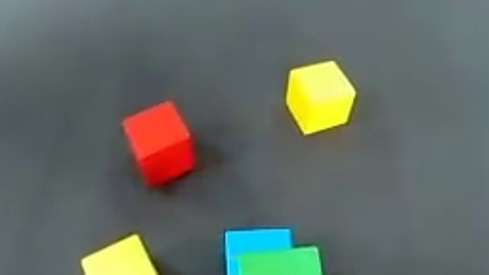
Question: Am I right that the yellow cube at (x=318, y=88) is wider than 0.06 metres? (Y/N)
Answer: N

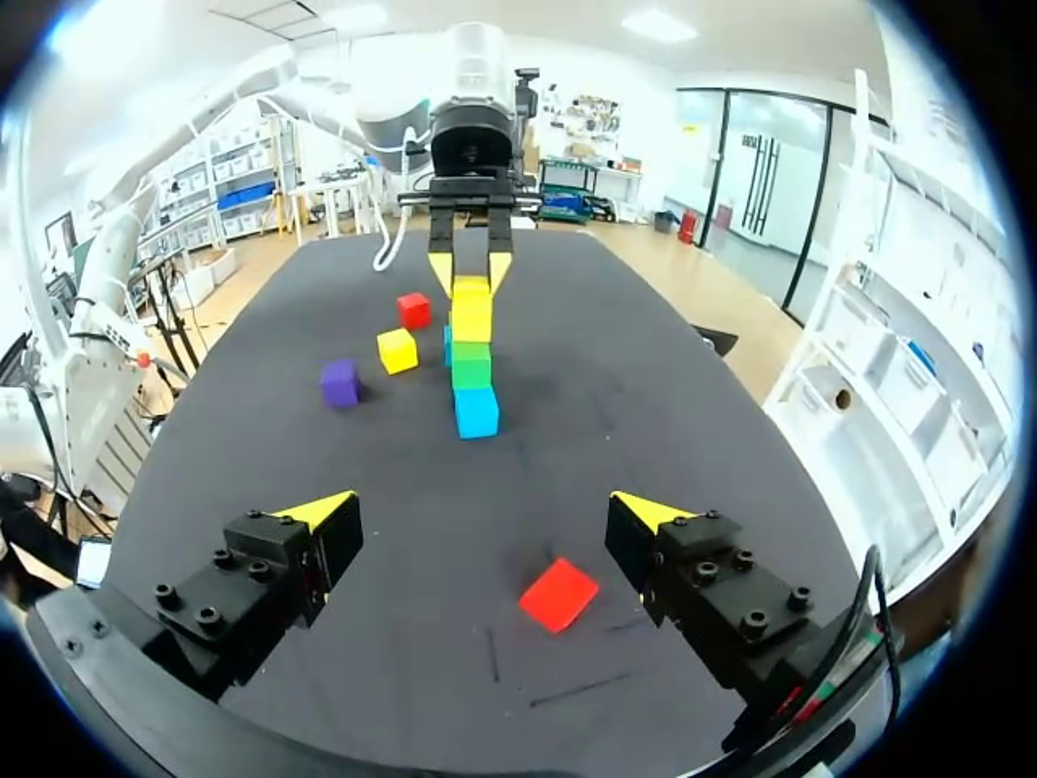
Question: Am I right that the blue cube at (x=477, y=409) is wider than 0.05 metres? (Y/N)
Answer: N

